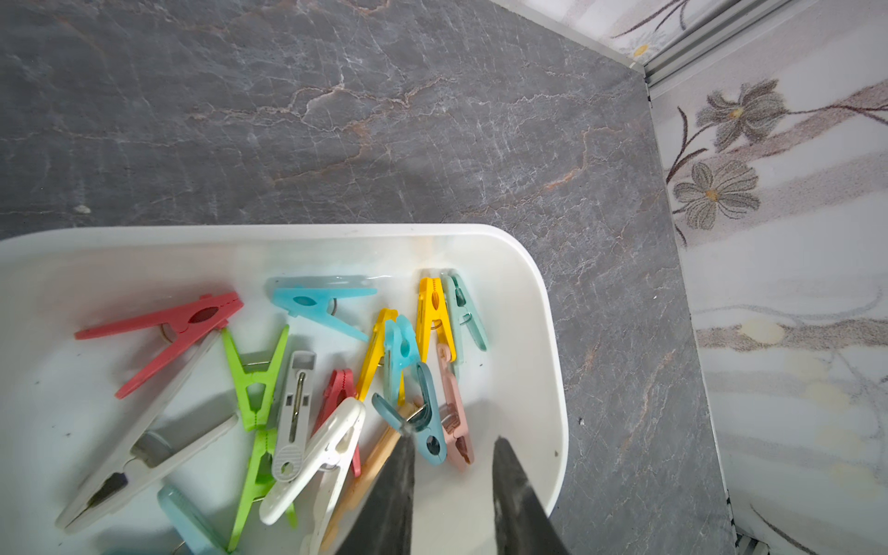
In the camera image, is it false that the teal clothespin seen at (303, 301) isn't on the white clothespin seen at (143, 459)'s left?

no

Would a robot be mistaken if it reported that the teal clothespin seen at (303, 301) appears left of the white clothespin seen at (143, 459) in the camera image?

yes

